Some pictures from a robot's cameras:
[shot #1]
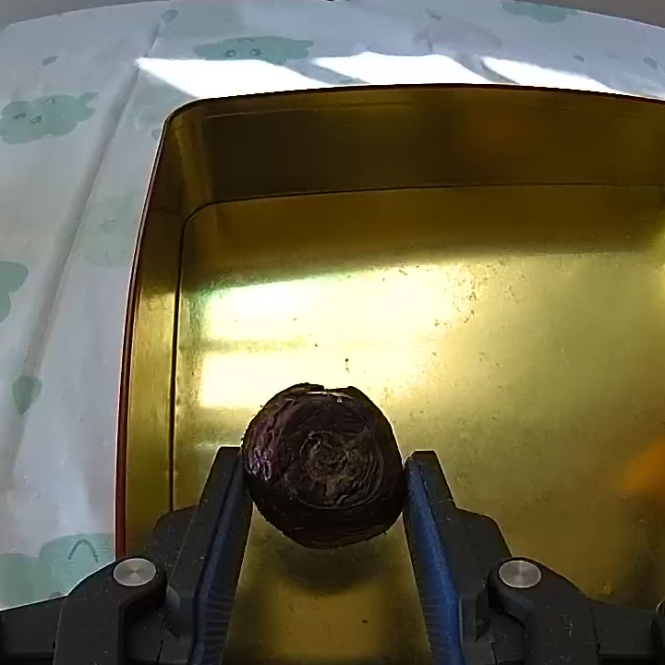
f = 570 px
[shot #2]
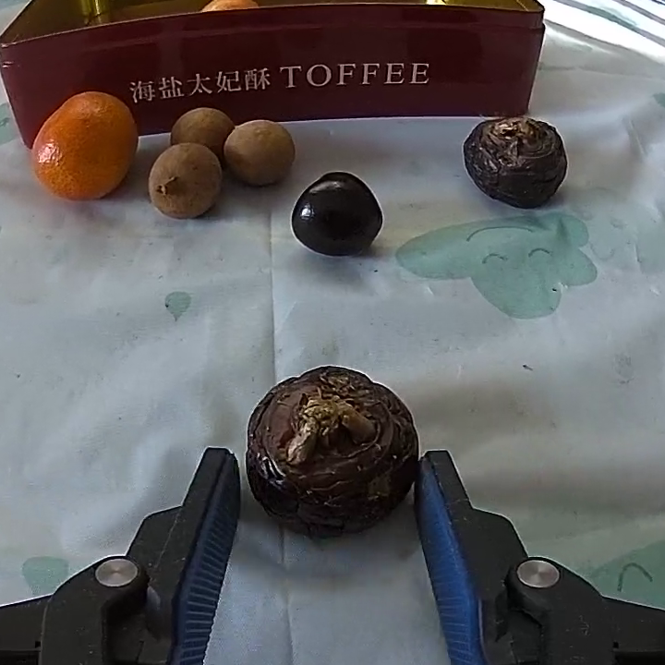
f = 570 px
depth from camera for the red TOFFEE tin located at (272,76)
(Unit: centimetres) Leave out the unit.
21.1
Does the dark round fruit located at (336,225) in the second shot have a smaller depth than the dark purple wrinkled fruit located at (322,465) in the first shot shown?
No.
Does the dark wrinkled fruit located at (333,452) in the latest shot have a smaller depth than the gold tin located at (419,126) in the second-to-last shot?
Yes.
